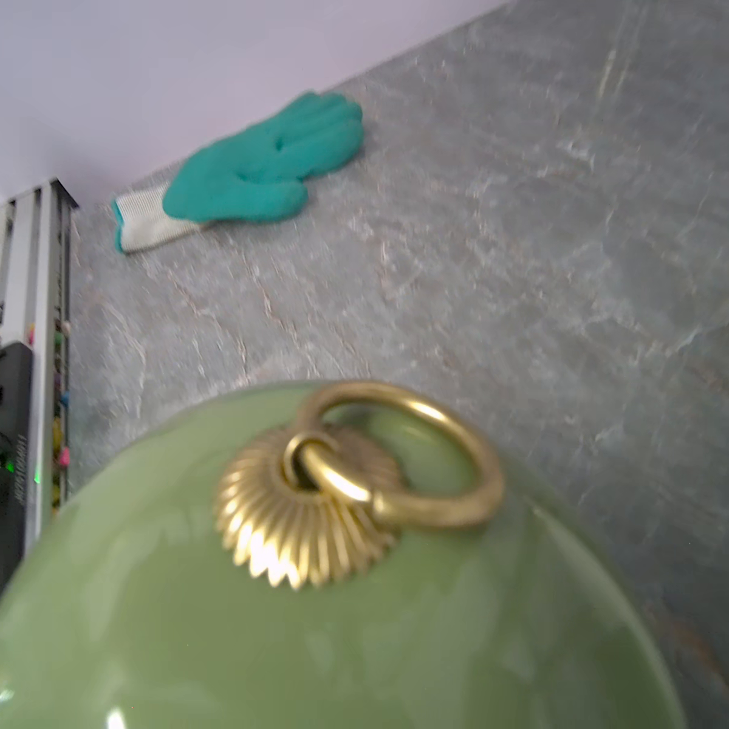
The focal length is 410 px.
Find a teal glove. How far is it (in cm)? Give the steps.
Location: (237, 180)
Edges: (179, 219), (361, 121)
Size in pixels = √((361 - 179)² + (219 - 121)²) = 207 px
True size ≈ 16.2 cm
Distance = focal length × true size / size in pixels = 410 × 16.2 / 207 = 32.1 cm
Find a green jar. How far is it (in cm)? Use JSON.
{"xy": [464, 644], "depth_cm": 6.3}
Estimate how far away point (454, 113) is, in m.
0.331
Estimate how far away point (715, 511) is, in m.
0.163
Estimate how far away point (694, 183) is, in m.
0.242
